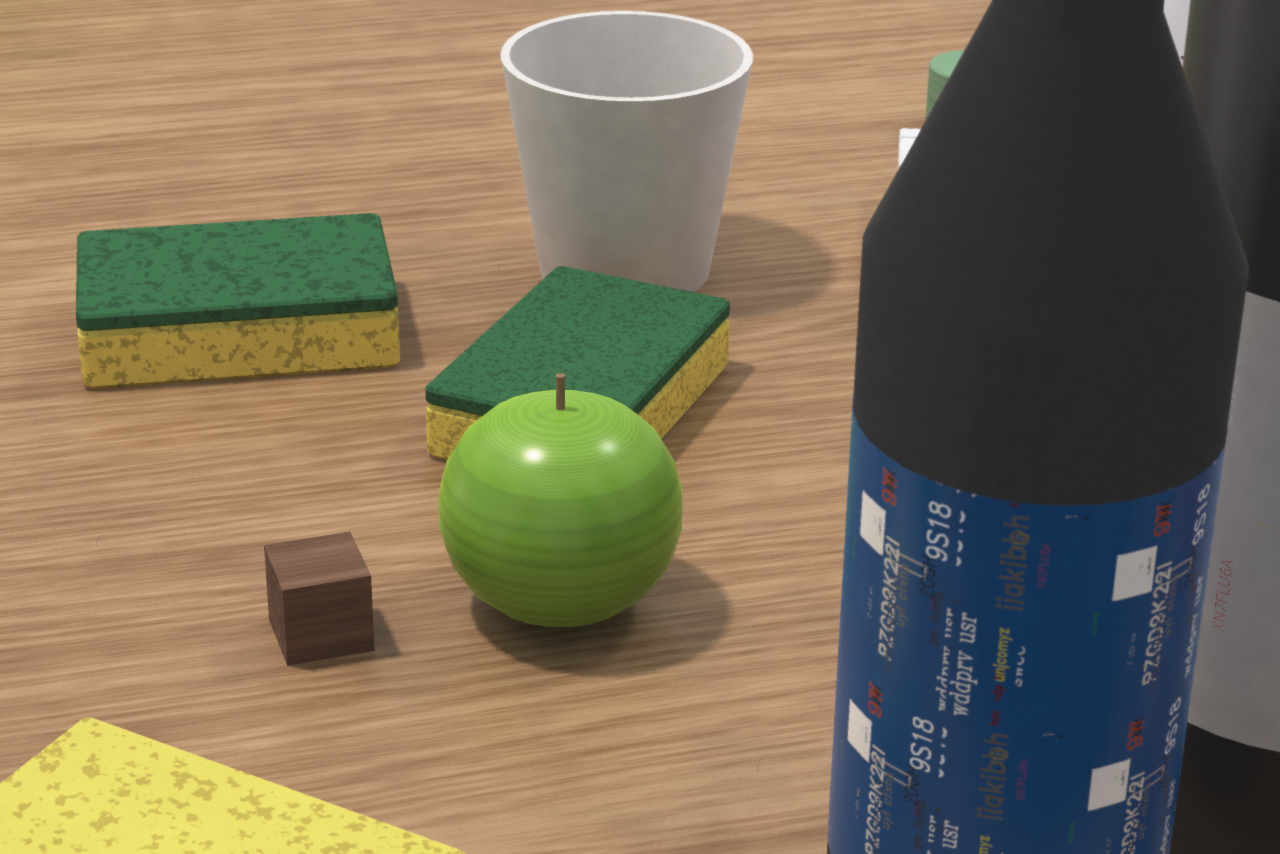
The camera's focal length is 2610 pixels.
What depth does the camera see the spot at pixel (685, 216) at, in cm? 90.0
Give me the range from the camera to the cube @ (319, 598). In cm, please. 71.1
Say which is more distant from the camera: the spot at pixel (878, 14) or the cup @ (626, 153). spot at pixel (878, 14)
